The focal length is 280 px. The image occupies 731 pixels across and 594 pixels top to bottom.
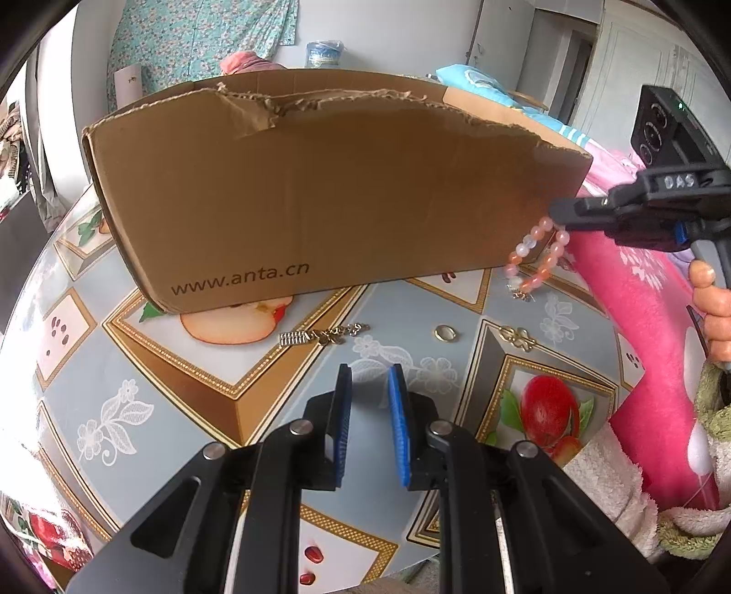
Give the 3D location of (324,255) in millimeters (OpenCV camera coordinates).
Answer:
(-21, -27, 141)

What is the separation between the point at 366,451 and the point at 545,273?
151mm

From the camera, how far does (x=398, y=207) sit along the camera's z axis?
13.0cm

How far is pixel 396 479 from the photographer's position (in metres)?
0.102

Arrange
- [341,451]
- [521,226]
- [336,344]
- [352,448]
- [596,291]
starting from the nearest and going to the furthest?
[341,451] < [352,448] < [336,344] < [521,226] < [596,291]

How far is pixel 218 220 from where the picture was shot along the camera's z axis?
0.103 m

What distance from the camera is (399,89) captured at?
24.7 cm

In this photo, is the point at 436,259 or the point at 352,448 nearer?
the point at 352,448

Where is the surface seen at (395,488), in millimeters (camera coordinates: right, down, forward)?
(13, 75, 100)

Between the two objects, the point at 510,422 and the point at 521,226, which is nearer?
the point at 510,422

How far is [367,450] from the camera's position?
0.360 feet

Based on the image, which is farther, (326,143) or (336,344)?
(336,344)

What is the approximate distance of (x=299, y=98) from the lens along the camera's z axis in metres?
0.075

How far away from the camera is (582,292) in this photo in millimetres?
204

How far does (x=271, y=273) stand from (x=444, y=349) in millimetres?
101

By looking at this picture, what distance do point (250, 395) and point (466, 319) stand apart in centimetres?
12.9

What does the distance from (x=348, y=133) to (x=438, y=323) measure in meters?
0.113

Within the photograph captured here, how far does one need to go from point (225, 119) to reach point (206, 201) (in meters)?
0.035

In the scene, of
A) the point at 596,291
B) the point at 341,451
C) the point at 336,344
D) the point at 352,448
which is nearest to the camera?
the point at 341,451

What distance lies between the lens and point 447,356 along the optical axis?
146 millimetres

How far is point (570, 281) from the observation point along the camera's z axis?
0.691ft

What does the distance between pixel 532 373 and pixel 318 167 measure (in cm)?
15.8

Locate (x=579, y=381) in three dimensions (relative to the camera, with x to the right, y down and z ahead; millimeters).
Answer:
(142, 49, 143)
